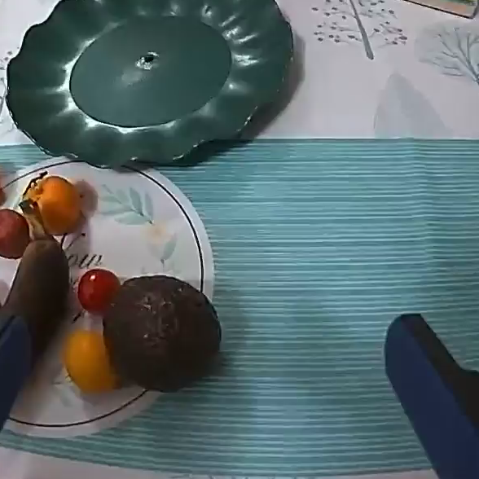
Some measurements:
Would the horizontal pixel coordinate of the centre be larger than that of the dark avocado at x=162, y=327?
yes
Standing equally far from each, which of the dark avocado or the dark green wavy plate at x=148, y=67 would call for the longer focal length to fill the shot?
the dark avocado
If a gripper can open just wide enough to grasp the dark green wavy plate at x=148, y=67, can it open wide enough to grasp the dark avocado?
yes
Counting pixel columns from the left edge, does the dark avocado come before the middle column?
yes
